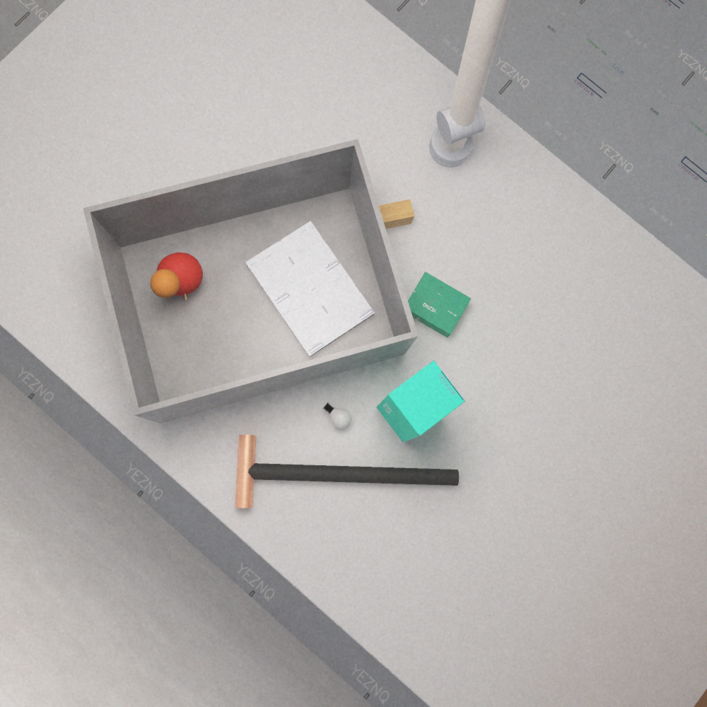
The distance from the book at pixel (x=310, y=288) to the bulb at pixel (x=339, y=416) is 0.21 meters.
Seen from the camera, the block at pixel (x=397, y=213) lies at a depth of 1.21 meters.
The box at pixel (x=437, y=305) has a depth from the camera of 1.19 meters.
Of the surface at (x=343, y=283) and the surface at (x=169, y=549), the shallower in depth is the surface at (x=343, y=283).
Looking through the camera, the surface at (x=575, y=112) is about 2.22 meters away.
